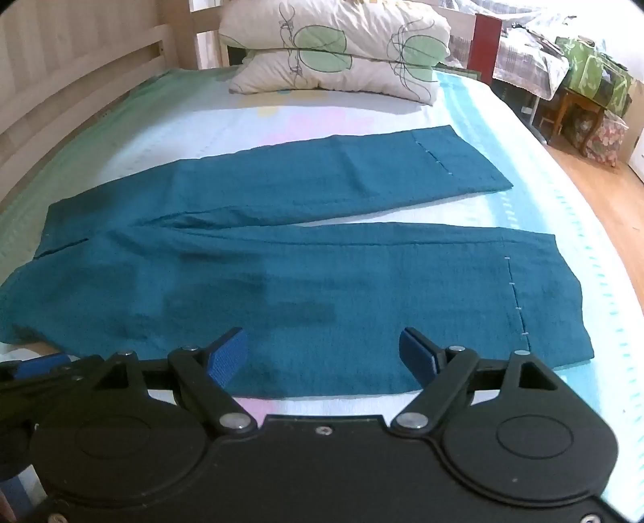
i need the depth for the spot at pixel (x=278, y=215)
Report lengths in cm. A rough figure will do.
37 centimetres
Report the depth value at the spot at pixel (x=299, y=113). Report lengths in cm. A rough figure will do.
61 centimetres
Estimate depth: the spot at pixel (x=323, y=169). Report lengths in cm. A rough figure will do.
45 centimetres
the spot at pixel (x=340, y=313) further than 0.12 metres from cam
Yes
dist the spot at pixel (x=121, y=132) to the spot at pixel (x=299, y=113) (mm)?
510 millimetres
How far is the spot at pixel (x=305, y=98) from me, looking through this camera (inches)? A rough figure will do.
27 inches
